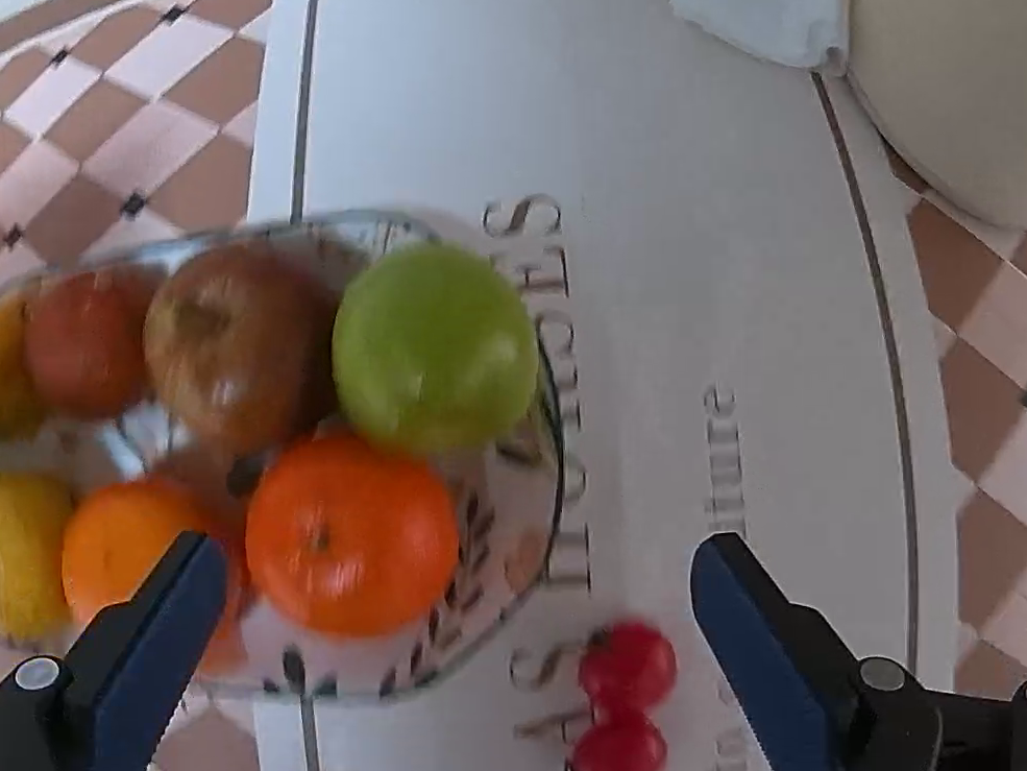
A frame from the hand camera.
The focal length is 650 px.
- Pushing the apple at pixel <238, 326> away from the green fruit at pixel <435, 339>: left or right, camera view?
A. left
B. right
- A
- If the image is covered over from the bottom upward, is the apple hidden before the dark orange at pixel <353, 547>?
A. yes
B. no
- B
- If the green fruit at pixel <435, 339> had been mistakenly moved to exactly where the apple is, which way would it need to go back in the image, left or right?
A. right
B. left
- A
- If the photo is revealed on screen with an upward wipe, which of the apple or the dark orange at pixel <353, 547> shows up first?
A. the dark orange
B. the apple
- A
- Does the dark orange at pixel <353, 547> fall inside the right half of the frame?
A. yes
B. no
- B
